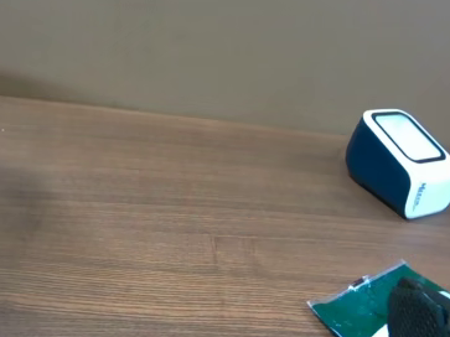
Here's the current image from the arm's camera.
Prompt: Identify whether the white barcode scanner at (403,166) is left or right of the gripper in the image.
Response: From what I can see, right.

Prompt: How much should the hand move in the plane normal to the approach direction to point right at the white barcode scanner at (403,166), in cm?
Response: Move the gripper 25.1 cm right and 13.2 cm down.

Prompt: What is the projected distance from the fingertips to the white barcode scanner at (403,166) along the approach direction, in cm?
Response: About 33.1 cm along the axis.

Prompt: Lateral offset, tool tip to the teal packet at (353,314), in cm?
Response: Around 14.3 cm right.

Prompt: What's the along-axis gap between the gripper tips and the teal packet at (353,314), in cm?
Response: Something like 16.9 cm.

